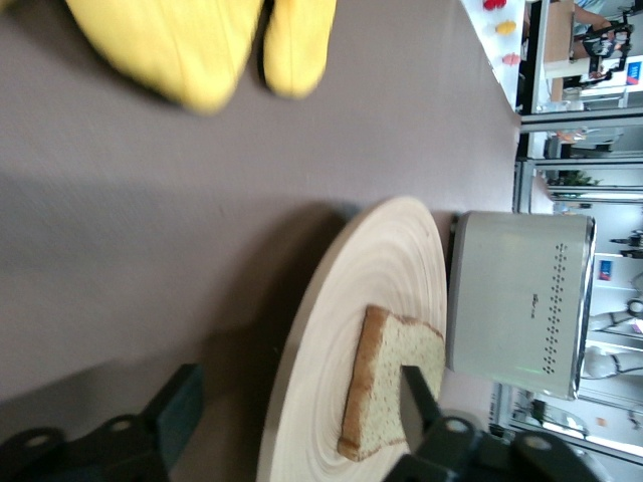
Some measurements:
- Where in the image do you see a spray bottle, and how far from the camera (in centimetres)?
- not found
